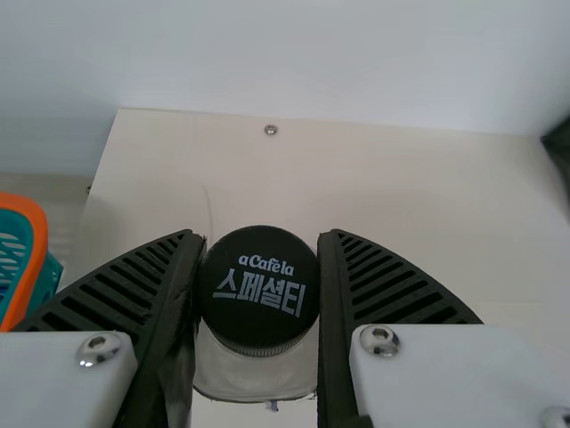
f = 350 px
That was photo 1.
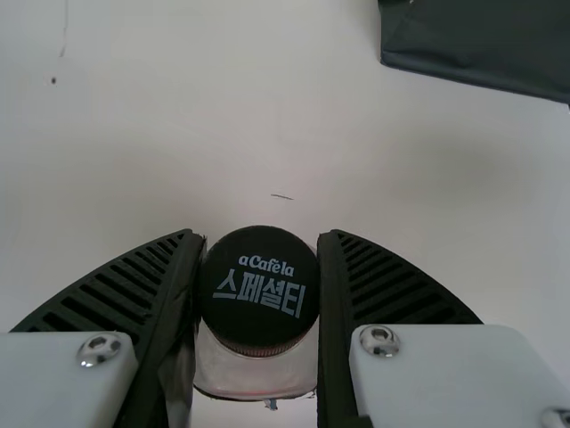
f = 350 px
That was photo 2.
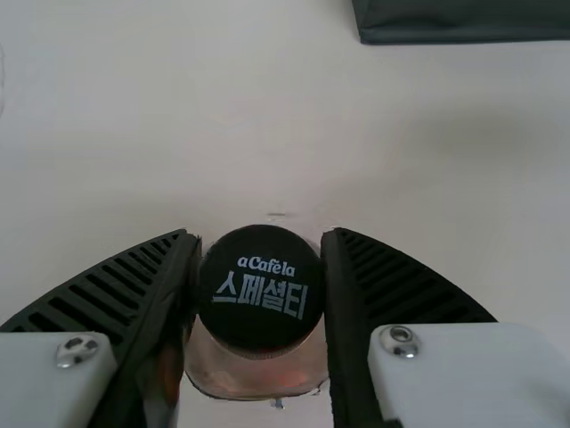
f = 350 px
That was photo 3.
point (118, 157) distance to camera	29.7 cm
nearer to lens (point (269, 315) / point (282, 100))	Point (269, 315)
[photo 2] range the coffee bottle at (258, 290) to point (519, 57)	49.0 cm
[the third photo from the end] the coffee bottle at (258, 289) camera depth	10.2 cm
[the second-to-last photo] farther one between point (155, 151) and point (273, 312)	Point (155, 151)
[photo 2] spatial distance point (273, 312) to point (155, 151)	28.8 cm
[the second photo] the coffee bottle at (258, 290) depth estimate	10.3 cm
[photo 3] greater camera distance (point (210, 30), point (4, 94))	Point (210, 30)
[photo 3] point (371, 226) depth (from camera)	28.9 cm
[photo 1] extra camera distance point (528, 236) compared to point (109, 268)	24.1 cm
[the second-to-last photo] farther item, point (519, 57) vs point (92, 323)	Point (519, 57)
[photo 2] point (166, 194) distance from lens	33.2 cm
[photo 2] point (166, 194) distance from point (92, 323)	26.6 cm
